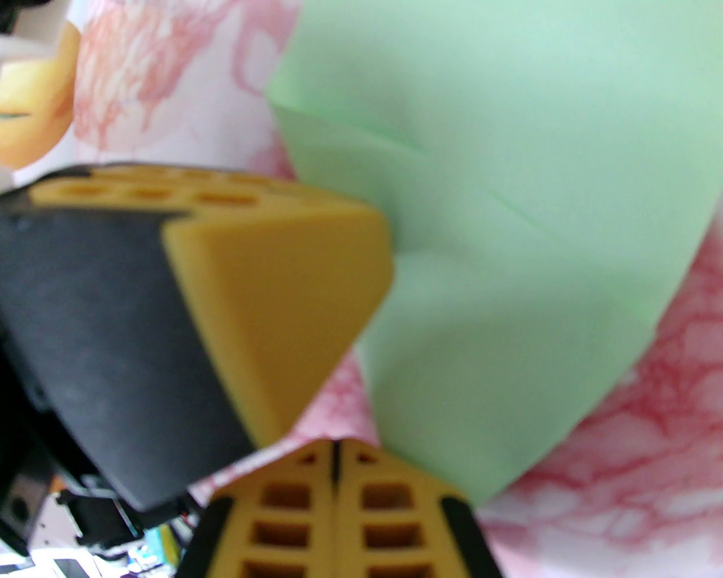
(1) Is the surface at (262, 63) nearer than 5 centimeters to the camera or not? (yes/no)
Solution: no
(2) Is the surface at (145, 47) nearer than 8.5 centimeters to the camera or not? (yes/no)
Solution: no
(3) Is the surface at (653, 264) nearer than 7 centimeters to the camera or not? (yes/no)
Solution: yes
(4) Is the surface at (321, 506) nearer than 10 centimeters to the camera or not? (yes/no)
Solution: yes
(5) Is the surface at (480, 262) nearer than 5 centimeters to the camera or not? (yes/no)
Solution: no
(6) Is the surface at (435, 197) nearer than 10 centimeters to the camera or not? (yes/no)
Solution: yes
